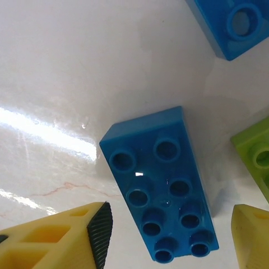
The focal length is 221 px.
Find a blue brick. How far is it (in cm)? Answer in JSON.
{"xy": [161, 199], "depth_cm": 8.6}
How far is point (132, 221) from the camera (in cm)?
11.7
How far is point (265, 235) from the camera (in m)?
0.065
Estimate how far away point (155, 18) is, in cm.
7.9
